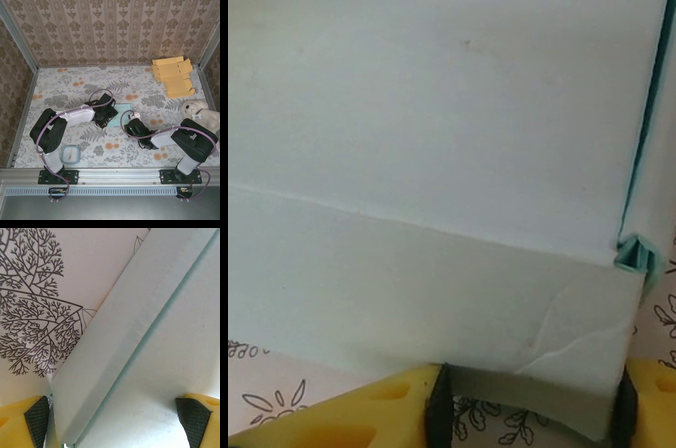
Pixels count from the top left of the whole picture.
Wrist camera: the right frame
Determine the lateral and vertical displacement of the end effector required to align it with the paper box seen at [391, 78] in the gripper frame. Measure in cm. Round it. Write numbers in words.
=> Left: two centimetres / up: five centimetres.
How far forward is the paper box seen at [391, 78], measured from the fingertips along where the gripper points, in cm? Round it. Write numbers in words.
=> Two centimetres.
